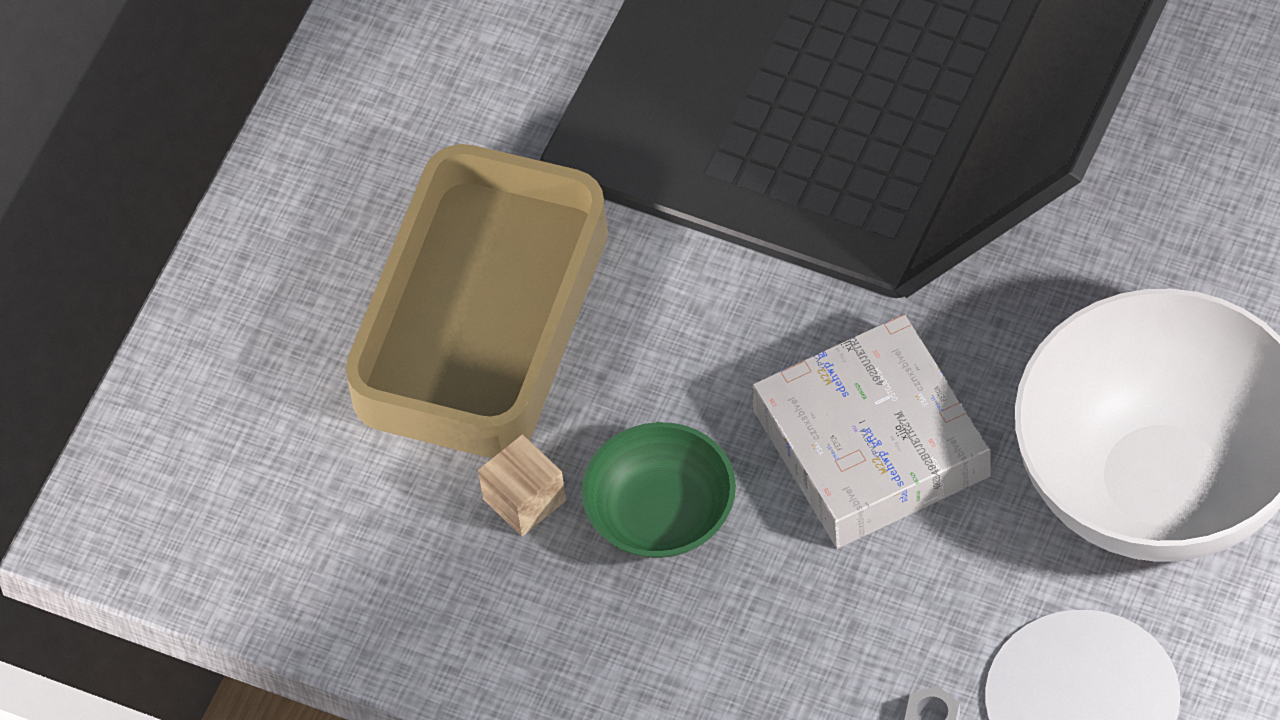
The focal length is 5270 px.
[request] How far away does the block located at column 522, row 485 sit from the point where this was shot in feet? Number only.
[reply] 9.0
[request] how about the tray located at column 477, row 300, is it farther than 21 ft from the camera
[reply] No
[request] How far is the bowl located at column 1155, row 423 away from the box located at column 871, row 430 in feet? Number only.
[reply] 0.5
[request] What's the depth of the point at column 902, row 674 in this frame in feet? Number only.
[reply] 8.9
